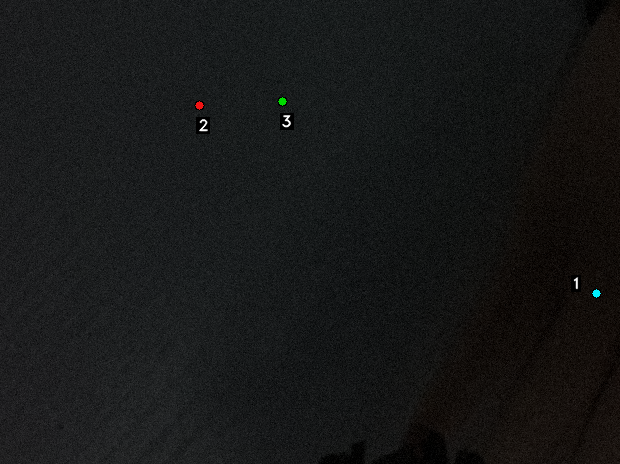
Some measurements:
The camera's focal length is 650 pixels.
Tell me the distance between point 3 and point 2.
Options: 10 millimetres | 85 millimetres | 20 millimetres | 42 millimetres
20 millimetres
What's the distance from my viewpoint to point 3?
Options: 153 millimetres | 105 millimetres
153 millimetres
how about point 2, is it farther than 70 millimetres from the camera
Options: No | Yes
Yes
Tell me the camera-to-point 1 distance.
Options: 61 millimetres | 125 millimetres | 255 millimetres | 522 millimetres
125 millimetres
